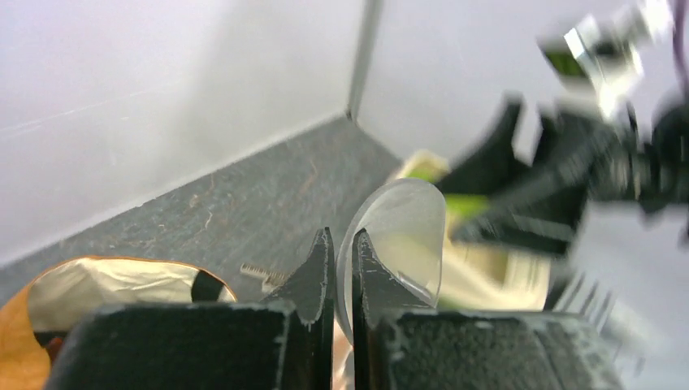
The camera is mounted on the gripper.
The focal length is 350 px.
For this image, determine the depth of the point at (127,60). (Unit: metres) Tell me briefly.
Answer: The camera is separated from the point at (127,60) by 0.561 metres.
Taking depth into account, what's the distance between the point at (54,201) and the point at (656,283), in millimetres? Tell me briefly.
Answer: The distance separating the point at (54,201) and the point at (656,283) is roughly 1144 millimetres.
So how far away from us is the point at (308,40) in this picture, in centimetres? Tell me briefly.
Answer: The camera is separated from the point at (308,40) by 79.2 centimetres.
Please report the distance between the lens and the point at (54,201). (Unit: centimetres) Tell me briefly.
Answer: The camera is separated from the point at (54,201) by 61.9 centimetres.
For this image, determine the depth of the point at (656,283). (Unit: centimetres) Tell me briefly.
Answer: Along the camera's viewing axis, the point at (656,283) is 68.4 centimetres out.
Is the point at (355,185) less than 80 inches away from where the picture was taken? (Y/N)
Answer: Y.
